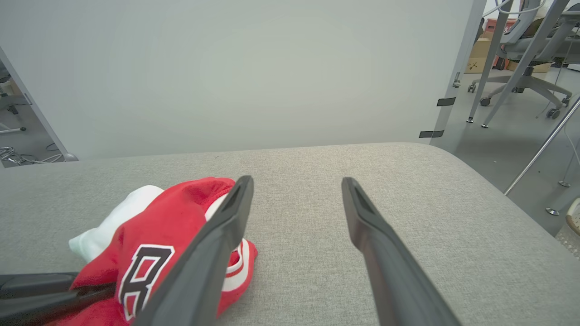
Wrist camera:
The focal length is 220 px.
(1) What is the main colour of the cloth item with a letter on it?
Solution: It is mainly red.
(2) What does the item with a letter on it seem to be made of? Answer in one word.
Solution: Fabric
(3) Does the gap between the lens and the pale wall seen at (x=226, y=68) exceed 0.24m? True or false?
Solution: True.
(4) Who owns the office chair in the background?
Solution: I can't tell from the photo.
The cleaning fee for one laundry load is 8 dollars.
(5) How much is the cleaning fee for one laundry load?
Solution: 8 dollars
